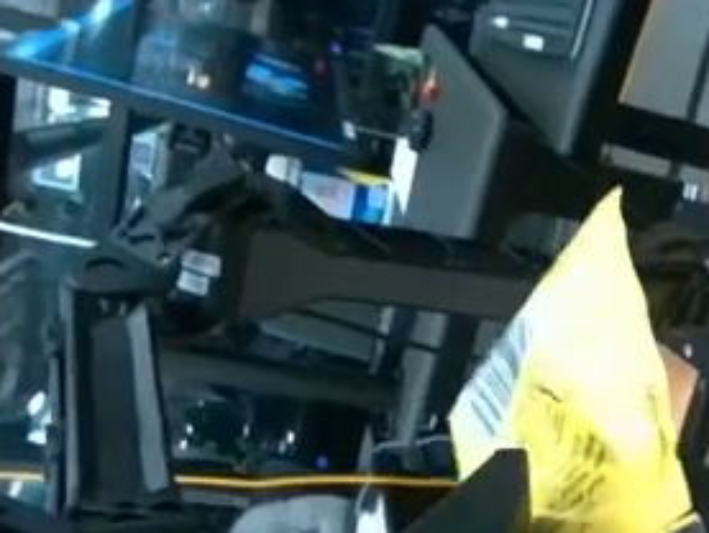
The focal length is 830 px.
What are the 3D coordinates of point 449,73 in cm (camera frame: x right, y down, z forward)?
(13.5, -26.7, 117.1)

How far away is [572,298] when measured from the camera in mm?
108

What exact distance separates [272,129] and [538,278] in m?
0.545

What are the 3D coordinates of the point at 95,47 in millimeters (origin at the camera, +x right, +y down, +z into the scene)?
(-274, -236, 1000)

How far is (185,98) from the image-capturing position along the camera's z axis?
96.3 cm

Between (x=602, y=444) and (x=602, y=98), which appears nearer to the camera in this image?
(x=602, y=444)

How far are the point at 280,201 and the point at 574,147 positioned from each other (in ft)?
1.698

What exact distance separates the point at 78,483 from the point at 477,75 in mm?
830

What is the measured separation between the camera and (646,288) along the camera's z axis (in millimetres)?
523

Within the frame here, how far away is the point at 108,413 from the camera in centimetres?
35.9

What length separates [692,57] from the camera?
2.173 m

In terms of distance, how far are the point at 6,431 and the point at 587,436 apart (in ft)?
11.500

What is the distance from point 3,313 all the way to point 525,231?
2759mm

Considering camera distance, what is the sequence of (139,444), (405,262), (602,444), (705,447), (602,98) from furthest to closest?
(602,98) > (705,447) > (405,262) > (139,444) > (602,444)

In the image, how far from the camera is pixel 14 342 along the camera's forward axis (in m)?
3.291

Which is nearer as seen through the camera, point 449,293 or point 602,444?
point 602,444

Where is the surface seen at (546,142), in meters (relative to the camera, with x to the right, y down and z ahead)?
(0.219, -0.141, 0.935)

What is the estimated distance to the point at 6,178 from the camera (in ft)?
10.473

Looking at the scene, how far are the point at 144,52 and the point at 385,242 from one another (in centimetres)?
64.7

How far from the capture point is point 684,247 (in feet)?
1.759

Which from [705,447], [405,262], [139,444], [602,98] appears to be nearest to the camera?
[139,444]

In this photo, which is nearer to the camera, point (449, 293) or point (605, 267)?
point (605, 267)

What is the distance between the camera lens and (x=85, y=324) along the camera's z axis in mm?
393
